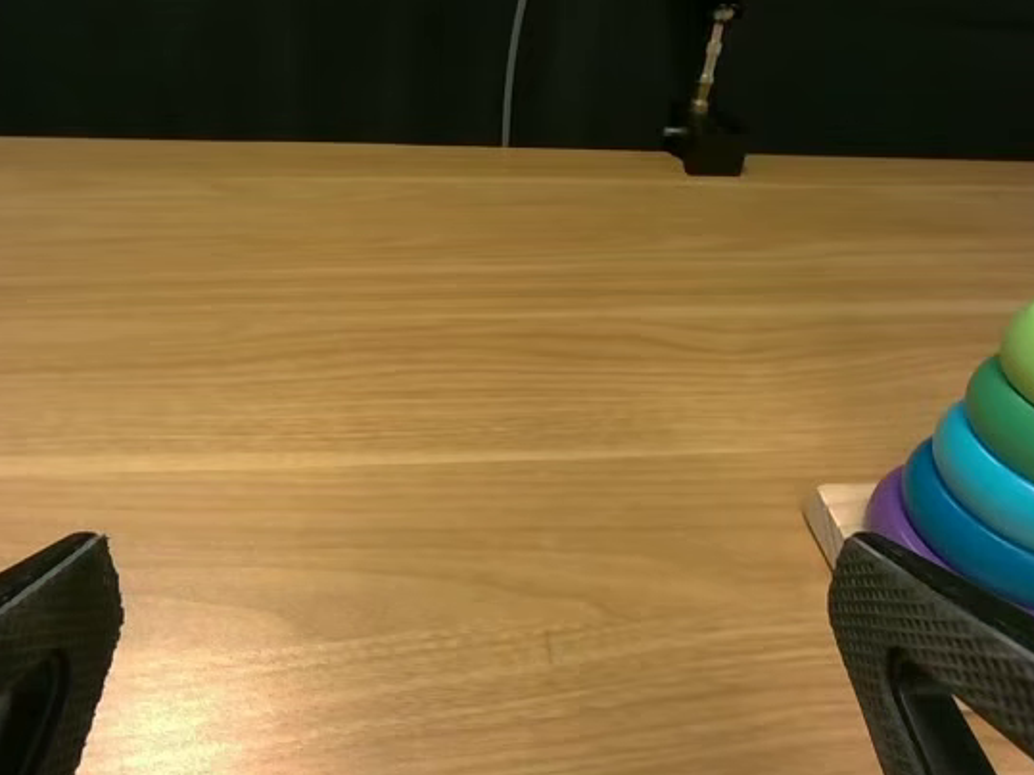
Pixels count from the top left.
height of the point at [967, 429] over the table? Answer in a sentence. Measured up from the table, the point at [967, 429] is at 0.080 metres.
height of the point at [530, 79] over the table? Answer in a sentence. Relative to the table, the height of the point at [530, 79] is 0.034 metres.
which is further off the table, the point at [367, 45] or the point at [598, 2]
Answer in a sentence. The one that's higher is the point at [598, 2].
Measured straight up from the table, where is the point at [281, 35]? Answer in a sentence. Measured up from the table, the point at [281, 35] is at 0.063 metres.
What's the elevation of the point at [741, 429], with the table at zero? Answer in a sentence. Measured up from the table, the point at [741, 429] is at 0.000 metres.
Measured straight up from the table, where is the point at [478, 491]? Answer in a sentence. Relative to the table, the height of the point at [478, 491] is 0.000 metres.
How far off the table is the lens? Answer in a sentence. The camera is 0.227 metres above the table.
